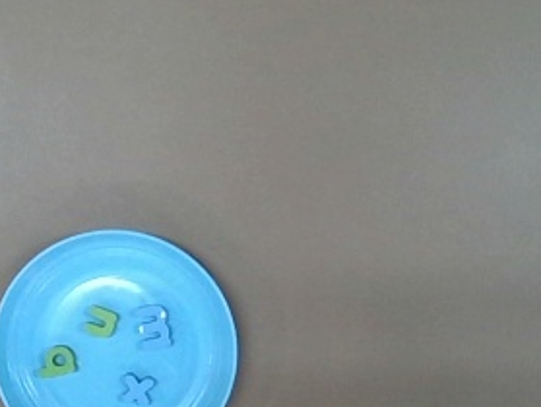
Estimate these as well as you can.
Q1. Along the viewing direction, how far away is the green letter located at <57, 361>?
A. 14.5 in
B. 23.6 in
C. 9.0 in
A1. B

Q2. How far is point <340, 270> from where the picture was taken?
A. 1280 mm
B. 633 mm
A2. B

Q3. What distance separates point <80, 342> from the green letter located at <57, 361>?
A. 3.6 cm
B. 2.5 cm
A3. B

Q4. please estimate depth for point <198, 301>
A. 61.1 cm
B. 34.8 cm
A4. A

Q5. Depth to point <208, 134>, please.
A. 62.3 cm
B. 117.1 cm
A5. A

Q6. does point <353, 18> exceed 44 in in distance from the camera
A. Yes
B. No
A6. B

